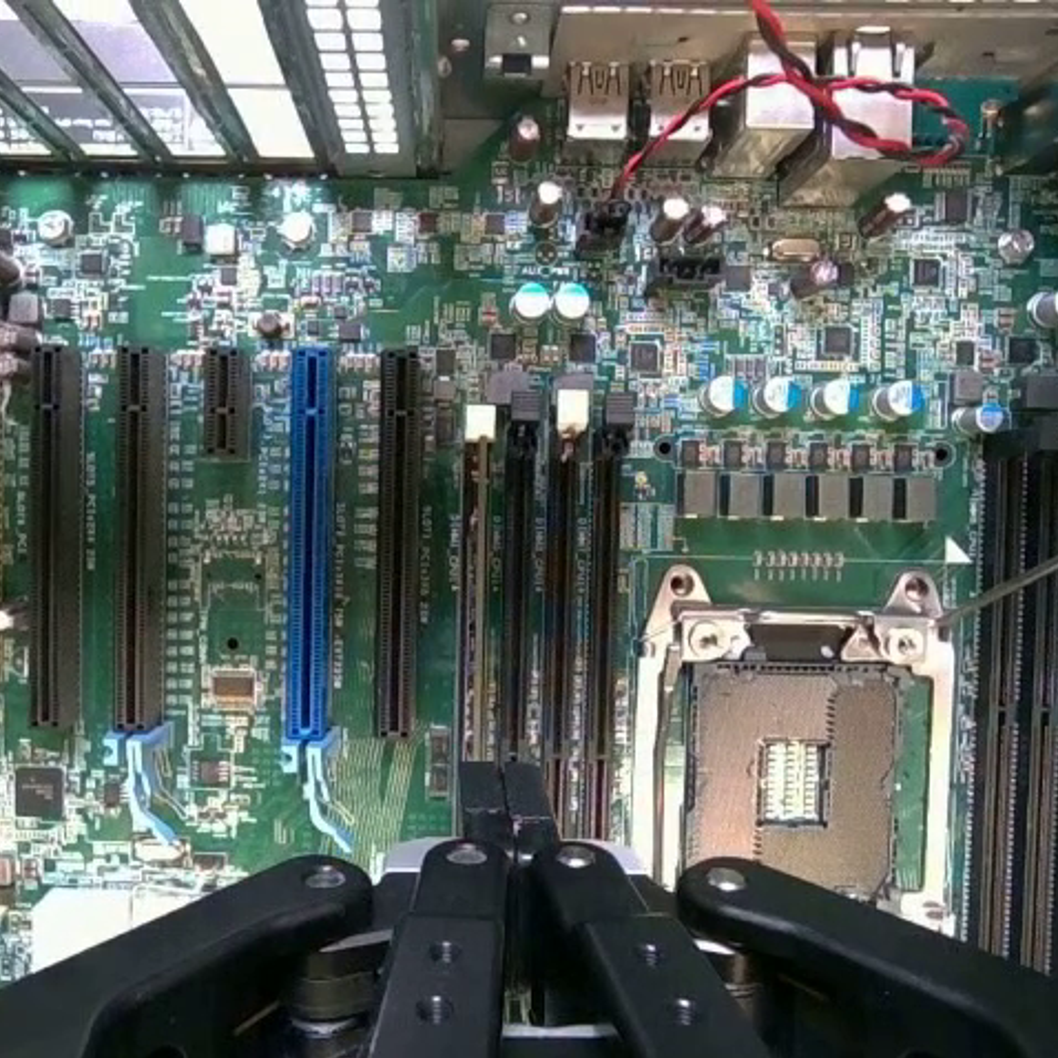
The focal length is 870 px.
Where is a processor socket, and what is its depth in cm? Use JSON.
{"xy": [811, 764], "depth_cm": 20.8}
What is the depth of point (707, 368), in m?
0.207
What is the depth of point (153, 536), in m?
0.206
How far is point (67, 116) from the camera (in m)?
0.181
